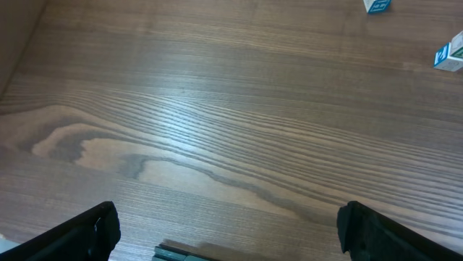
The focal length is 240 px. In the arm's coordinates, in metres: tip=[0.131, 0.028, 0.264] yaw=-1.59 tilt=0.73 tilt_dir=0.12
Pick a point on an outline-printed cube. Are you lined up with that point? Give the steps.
Outline-printed cube: at (447, 62)
Where the gripper would land if lowered straight down: (252, 200)
Offset right in the picture ≈ 0.300 m
Offset up in the picture ≈ 0.206 m
Picture right, in the arm's axes = (cos(yaw), sin(yaw)) = (cos(-1.59), sin(-1.59)) = (-0.019, -1.000)
Picture up, in the arm's axes = (-sin(yaw), cos(yaw)) = (1.000, -0.019)
Move = offset right × picture right + offset up × picture up = 0.300 × (-0.019, -1.000) + 0.206 × (1.000, -0.019) = (0.200, -0.304) m
Goal = tip + move = (0.131, 0.028) + (0.200, -0.304) = (0.331, -0.276) m
Length of the move = √(0.200² + (-0.304)²) = 0.364 m
Lined up (within 0.02 m)? 0.364 ≥ 0.02, so no
